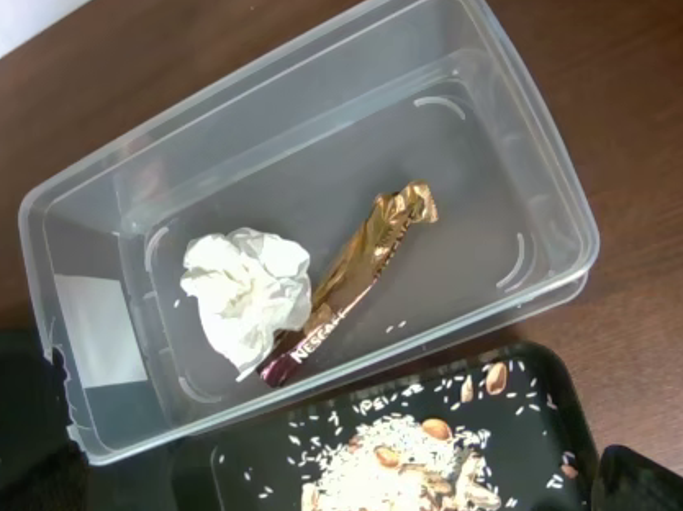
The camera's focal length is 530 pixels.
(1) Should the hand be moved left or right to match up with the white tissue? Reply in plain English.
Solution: Easy: left.
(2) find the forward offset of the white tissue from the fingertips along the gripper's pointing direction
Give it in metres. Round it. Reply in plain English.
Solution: Close to 0.25 m.
